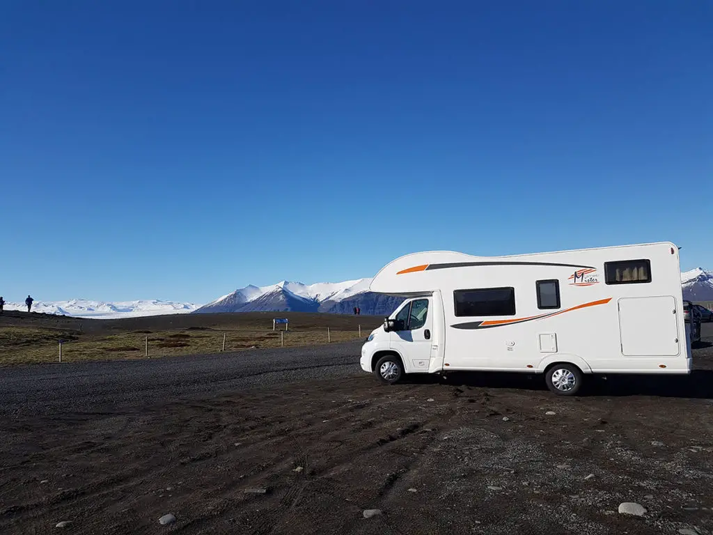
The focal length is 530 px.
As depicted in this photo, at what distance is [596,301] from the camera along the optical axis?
1161 centimetres

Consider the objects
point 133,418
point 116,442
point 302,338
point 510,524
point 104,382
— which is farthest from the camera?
point 302,338

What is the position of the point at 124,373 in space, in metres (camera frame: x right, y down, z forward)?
(-8.69, 3.96, 20.02)

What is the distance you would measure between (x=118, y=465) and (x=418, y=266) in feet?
28.0

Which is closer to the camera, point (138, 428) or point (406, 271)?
point (138, 428)

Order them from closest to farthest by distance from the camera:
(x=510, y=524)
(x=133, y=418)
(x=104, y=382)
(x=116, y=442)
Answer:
(x=510, y=524), (x=116, y=442), (x=133, y=418), (x=104, y=382)

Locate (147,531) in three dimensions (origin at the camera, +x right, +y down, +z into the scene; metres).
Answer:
(-1.91, 2.41, 4.87)

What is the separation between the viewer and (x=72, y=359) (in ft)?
92.2

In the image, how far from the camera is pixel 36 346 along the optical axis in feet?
127

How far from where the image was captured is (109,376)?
1875cm

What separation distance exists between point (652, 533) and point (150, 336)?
49.0 metres

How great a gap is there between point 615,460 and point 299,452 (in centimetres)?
420

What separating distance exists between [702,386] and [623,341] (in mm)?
3491

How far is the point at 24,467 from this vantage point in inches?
281

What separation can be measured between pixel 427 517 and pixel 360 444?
2880 millimetres

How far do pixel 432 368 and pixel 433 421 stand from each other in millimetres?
3871

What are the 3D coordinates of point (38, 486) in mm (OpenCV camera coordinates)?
(-3744, 2579, 6281)

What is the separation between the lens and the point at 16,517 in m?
5.29

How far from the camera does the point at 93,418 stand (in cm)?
1067

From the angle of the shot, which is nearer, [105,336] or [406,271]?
[406,271]

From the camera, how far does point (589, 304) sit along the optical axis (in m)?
11.7

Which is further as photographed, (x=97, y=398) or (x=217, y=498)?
(x=97, y=398)

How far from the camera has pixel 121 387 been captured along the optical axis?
1553cm
